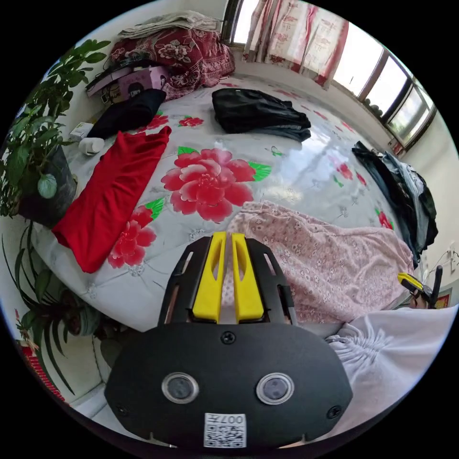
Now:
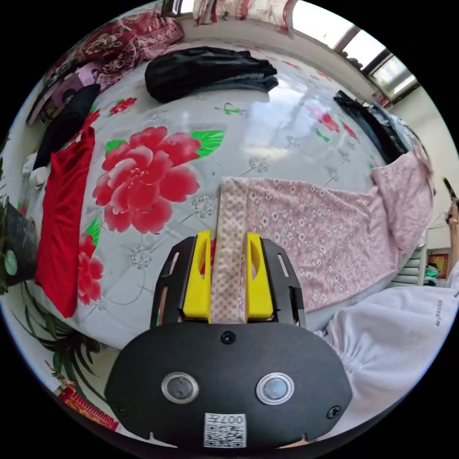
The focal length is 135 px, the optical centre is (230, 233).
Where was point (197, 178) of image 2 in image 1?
[252, 194]
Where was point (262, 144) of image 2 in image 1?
[296, 182]
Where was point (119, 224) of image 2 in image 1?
[184, 208]
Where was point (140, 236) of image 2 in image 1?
[202, 222]
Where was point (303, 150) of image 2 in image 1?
[323, 191]
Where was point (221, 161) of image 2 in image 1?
[268, 187]
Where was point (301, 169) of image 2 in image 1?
[320, 204]
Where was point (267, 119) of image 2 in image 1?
[300, 165]
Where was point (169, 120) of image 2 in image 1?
[233, 148]
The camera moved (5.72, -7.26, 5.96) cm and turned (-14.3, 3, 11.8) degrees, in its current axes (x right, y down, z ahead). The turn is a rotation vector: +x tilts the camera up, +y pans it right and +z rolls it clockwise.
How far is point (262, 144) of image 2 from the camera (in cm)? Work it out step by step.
Match in image 1: (296, 182)
Lens distortion: too large to triangulate
Depth ≈ 21.6 cm
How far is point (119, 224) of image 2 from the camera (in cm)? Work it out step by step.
Match in image 1: (184, 208)
Lens distortion: too large to triangulate
Depth ≈ 16.4 cm
